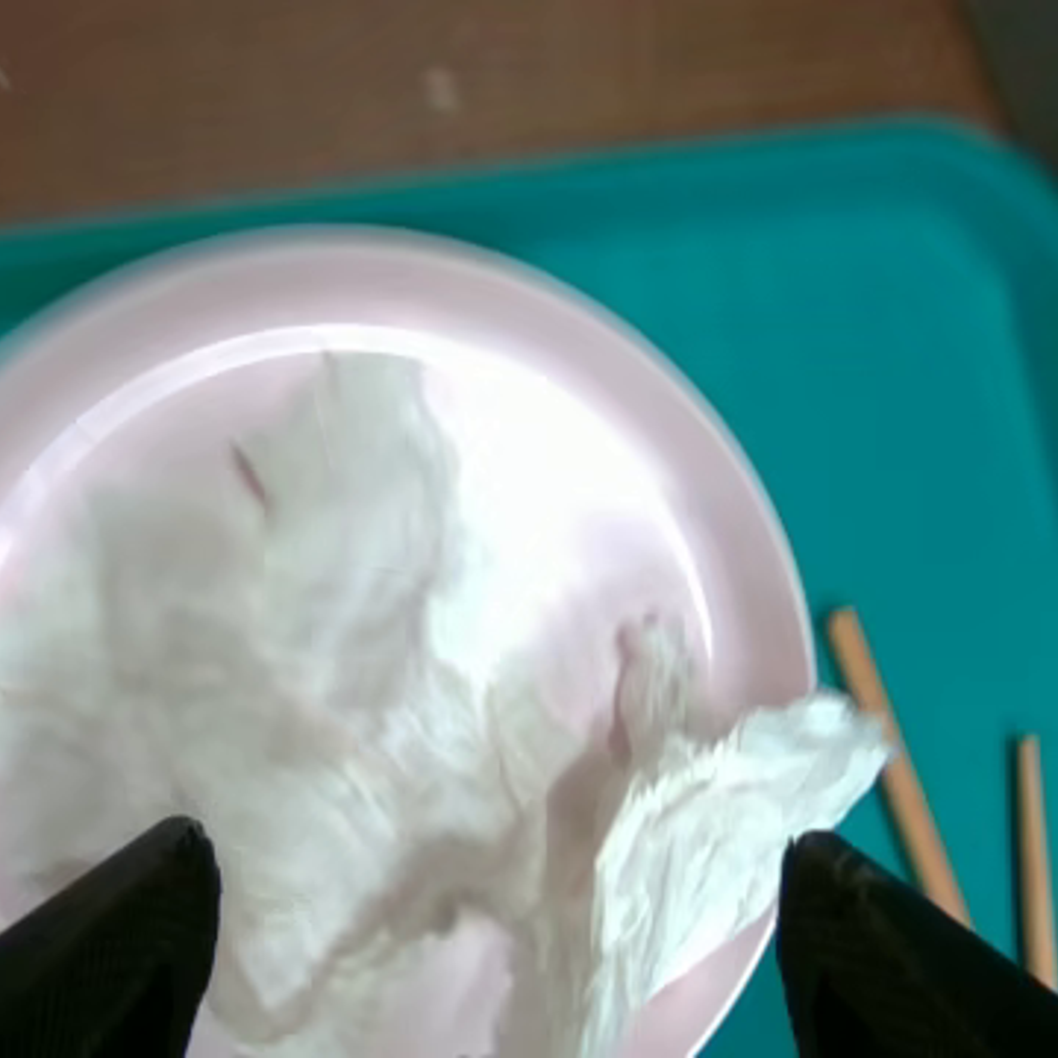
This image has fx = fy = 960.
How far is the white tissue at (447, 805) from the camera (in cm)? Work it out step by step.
Physical size ~ 13.9 cm
Edges: (86, 521), (668, 978)
Size in pixels = sqrt((668 - 86)**2 + (978 - 521)**2) = 740 px
Depth = focal length * physical size / size in pixels = 960 * 13.9 / 740 = 18.0 cm
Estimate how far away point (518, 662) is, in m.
0.204
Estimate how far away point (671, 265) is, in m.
0.225
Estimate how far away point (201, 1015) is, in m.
0.182
